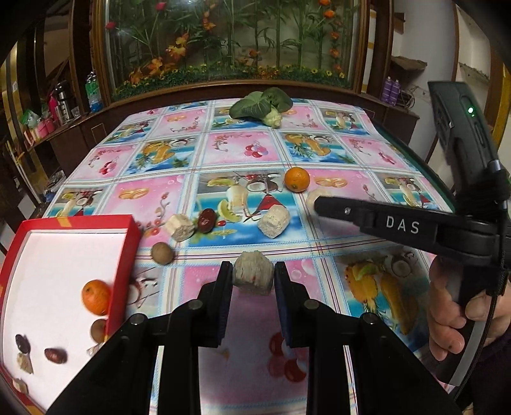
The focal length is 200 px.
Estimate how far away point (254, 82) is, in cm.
100.4
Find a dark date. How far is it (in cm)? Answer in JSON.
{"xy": [206, 219], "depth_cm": 19.6}
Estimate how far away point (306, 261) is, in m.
0.181
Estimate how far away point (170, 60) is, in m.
0.862
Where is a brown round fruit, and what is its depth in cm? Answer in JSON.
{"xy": [162, 254], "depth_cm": 16.4}
